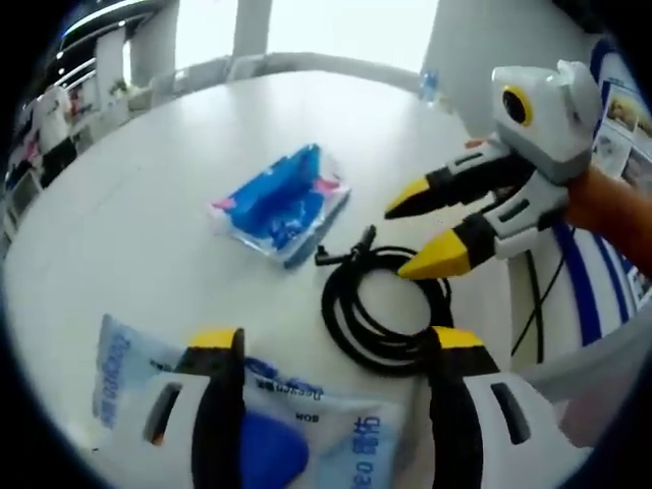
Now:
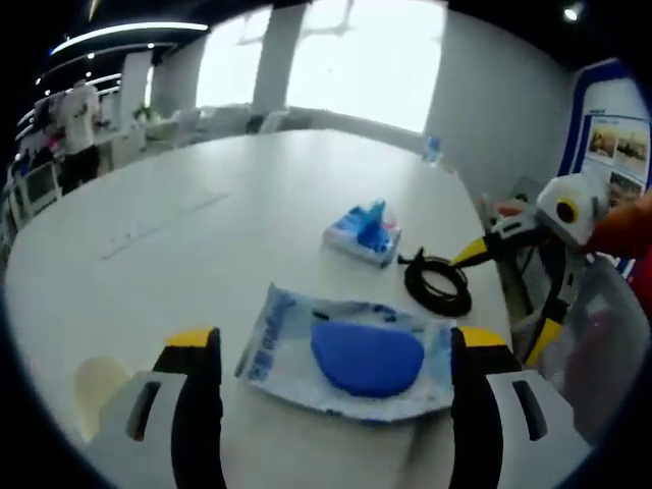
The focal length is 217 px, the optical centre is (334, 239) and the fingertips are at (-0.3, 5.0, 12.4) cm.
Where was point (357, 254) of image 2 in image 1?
[247, 245]
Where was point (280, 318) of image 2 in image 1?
[118, 363]
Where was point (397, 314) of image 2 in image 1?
[277, 379]
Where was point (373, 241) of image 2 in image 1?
[279, 220]
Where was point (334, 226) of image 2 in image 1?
[231, 197]
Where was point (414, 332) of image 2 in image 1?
[300, 420]
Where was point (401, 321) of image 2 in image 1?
[282, 395]
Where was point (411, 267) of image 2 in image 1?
[339, 271]
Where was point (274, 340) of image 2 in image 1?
[115, 390]
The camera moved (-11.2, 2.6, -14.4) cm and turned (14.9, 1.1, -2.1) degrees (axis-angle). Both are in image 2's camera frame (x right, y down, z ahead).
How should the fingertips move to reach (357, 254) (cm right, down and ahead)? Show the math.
Same point in image 1: (247, 245)
Lens distortion: small
With the camera's turn undone = (247, 245) rotated by (-14.9, -1.1, 2.1) degrees = (237, 300)
Parallax in x = 237 - 357 = -120 px
Pixels from centre = 237 - 334 = -97 px
Depth = (focal length * move right - pixels from centre * move ahead) / parallax = (217 * (-11.2) - (-97) * (-14.4)) / (-120) = (-2430.4 - 1396.8) / (-120) = -3827.2 / (-120) = 31.9 cm
Right of the camera = (x - centre x) * depth / focal length = (357 - 334) * 31.9 / 217 = 3.4 cm
Down from the camera = (y - centre y) * depth / focal length = (254 - 239) * 31.9 / 217 = 2.2 cm
From the fingertips = (right, down, depth) - fingertips = (3.4, 2.2, 31.9) - (-0.3, 5.0, 12.4) = (3.7, -2.8, 19.5) cm
Between the fingers? no
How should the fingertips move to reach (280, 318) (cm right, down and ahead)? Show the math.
Same point in image 1: (118, 363)
Lens distortion: too large to triangulate
Depth: about 18.8 cm
Right of the camera: about -5.0 cm
Down from the camera: about 7.4 cm
From the fingertips = (right, down, depth) - fingertips = (-5.0, 7.4, 18.8) - (-0.3, 5.0, 12.4) = (-4.7, 2.4, 6.4) cm
Between the fingers? no
